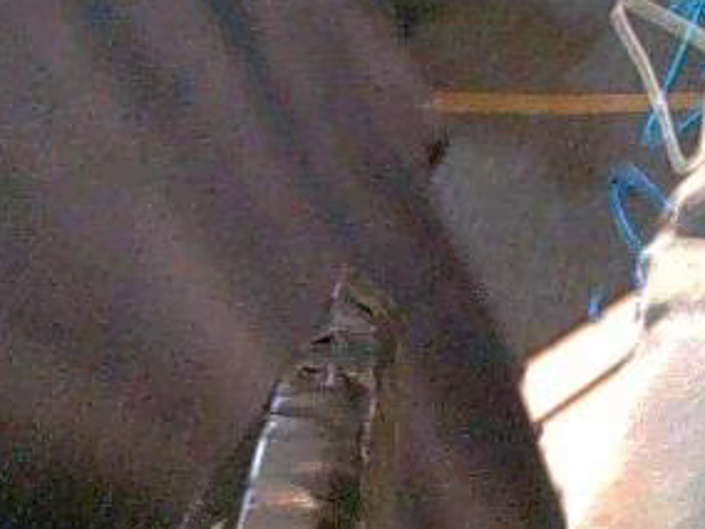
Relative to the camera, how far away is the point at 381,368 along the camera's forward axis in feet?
0.303

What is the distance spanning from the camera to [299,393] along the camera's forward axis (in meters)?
0.085

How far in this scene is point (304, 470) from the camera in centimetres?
7.7

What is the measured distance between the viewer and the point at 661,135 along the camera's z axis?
108.7 cm

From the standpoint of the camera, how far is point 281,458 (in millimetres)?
79

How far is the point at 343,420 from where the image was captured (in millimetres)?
83

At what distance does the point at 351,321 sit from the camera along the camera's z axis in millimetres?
101

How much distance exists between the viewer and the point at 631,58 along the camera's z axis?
3.885 ft

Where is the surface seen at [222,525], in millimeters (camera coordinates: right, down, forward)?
(-9, 19, 74)

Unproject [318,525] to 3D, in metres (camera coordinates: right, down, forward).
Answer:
(-0.002, 0.019, 0.073)

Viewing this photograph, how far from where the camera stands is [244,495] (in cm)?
7.5
